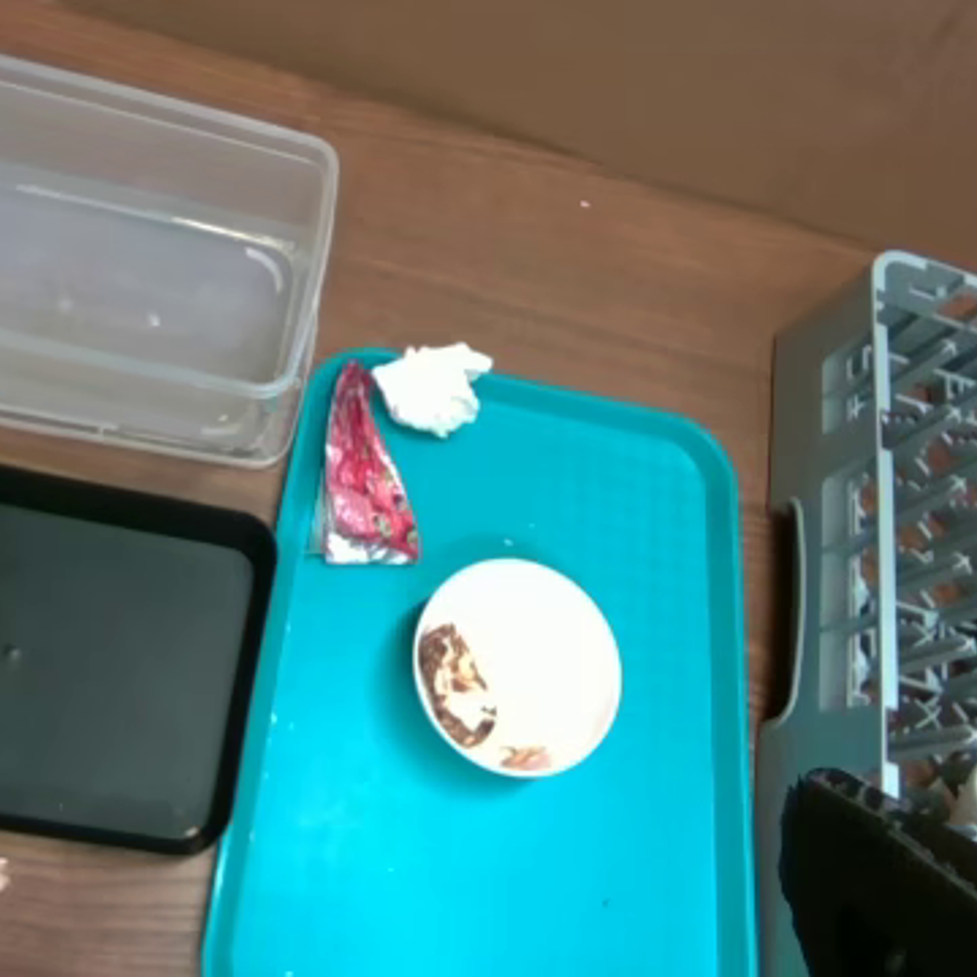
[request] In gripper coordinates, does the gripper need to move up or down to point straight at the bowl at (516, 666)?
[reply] down
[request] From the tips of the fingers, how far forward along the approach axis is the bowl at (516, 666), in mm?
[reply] 349
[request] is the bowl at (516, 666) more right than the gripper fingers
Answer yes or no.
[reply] yes
